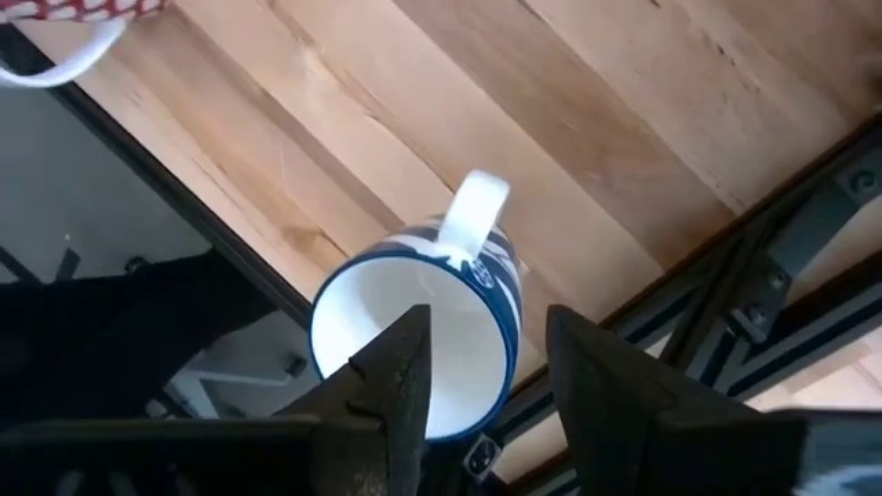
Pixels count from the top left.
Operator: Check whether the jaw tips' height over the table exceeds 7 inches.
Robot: No
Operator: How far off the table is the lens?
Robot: 9.8 inches
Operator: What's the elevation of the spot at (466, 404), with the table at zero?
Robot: 4.1 inches
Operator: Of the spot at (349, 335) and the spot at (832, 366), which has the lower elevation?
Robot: The spot at (832, 366)
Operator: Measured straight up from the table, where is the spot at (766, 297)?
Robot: 2.0 inches
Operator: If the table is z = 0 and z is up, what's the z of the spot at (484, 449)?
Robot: 0.7 inches
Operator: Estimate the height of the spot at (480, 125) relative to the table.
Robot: 0.0 inches
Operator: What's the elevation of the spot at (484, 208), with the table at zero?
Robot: 3.6 inches
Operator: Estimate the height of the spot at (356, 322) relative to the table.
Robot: 3.3 inches
